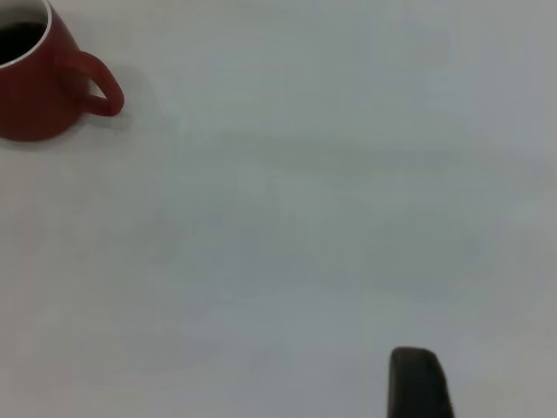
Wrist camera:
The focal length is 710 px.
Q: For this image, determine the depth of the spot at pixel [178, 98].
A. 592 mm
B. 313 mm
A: A
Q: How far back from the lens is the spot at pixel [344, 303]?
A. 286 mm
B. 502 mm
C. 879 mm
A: B
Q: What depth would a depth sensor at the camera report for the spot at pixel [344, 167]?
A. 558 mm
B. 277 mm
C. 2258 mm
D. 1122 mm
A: A
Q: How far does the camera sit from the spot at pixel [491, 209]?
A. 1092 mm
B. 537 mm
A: B
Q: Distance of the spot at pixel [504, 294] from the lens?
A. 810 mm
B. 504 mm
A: B
